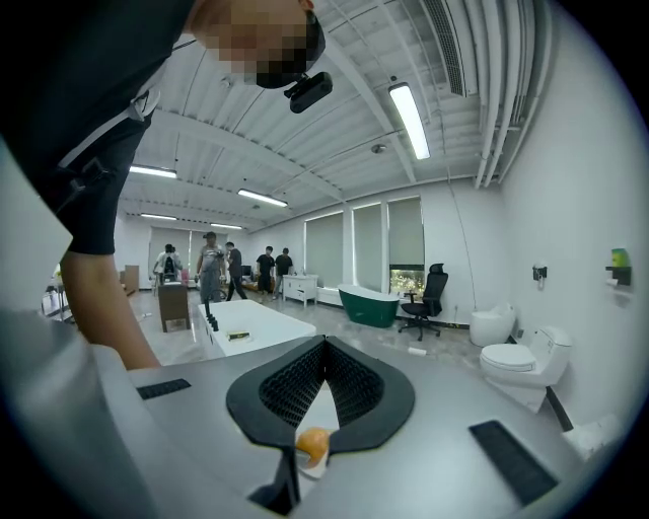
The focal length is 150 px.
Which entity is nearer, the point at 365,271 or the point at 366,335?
the point at 366,335

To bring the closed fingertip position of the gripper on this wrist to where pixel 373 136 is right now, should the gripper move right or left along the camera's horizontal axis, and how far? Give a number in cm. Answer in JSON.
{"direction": "right", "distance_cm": 66.2}

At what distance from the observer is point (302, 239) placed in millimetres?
4737

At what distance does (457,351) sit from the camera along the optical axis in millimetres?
1442

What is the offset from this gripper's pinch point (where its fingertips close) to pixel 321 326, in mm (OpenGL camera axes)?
(-64, -1105, -2492)

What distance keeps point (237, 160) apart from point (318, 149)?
1403 millimetres

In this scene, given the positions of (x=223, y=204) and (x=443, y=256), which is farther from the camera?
(x=223, y=204)

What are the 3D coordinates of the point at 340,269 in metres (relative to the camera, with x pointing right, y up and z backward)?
(0.363, -0.188, -3.871)

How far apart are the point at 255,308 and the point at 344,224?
112.52 inches

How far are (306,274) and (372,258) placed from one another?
7.017 ft

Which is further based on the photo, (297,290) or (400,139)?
(297,290)

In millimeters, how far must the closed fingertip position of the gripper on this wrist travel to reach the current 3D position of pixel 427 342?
2512

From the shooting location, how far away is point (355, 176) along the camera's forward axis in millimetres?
2806

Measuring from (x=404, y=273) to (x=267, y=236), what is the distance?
16.778 ft

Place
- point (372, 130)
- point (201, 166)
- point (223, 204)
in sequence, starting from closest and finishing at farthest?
1. point (372, 130)
2. point (201, 166)
3. point (223, 204)

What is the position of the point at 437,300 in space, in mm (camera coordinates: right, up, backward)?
(1626, -566, -1912)

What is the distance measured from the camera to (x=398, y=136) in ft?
5.399

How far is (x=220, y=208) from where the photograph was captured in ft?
13.425

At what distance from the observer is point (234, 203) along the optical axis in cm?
384.2

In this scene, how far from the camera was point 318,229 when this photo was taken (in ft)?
14.322

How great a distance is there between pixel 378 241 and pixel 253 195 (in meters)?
2.847

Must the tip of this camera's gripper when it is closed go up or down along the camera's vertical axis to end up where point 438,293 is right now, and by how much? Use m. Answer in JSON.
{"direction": "down", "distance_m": 0.433}

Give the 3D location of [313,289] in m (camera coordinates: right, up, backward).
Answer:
(-0.326, -0.746, -4.074)

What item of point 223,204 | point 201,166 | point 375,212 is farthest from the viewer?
point 223,204

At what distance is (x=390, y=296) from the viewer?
2673 mm

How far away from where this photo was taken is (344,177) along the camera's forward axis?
2.873 metres

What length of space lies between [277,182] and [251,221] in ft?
9.437
